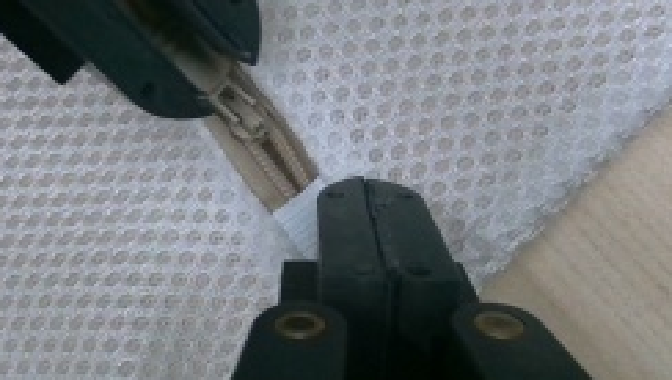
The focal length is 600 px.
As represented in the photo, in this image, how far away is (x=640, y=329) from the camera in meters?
0.110

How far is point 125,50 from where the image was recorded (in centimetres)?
9.0

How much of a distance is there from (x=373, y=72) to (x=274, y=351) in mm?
67

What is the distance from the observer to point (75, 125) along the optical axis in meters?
0.120

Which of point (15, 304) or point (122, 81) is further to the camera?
point (15, 304)

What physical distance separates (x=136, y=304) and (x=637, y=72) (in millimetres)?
104

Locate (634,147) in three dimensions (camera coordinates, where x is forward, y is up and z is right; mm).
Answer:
(113, 8, 55)

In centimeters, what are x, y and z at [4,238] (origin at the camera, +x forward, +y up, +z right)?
(11.9, -1.0, -6.7)

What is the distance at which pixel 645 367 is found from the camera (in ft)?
0.359

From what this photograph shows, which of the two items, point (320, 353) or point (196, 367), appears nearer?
point (320, 353)

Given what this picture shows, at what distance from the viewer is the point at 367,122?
0.115 meters

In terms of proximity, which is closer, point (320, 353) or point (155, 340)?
point (320, 353)

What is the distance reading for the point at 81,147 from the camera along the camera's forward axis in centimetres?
11.9

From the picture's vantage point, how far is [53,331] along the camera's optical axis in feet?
0.379

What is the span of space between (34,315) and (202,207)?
0.132 feet

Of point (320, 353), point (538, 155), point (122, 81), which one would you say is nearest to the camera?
point (320, 353)

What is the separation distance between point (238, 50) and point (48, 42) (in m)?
0.030

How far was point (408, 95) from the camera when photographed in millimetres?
115

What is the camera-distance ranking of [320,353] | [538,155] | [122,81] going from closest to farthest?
1. [320,353]
2. [122,81]
3. [538,155]

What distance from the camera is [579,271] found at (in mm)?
112

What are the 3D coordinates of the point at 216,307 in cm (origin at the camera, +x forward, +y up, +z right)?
(11.0, -2.2, -2.2)

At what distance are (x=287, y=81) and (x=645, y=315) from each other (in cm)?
7.9

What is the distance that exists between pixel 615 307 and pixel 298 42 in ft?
0.253
